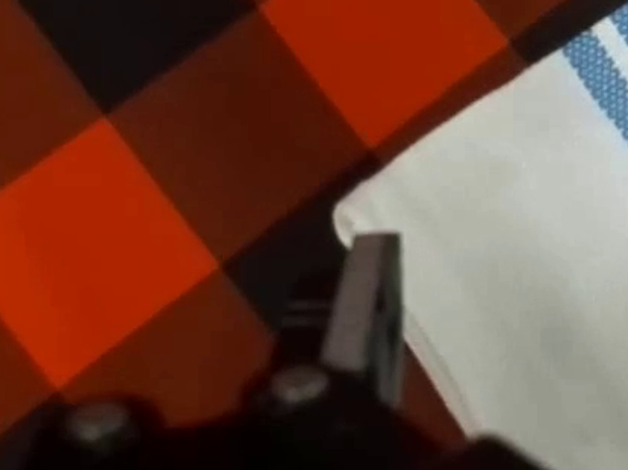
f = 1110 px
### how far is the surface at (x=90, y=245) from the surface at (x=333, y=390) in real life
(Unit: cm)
13.4 centimetres

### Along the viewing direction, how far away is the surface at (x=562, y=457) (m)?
0.233 metres

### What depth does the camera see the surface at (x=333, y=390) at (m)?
0.119 metres

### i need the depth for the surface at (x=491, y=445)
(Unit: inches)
4.0 inches

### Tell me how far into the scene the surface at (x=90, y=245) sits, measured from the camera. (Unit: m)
0.243 metres

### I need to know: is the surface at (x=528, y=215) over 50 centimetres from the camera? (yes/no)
no

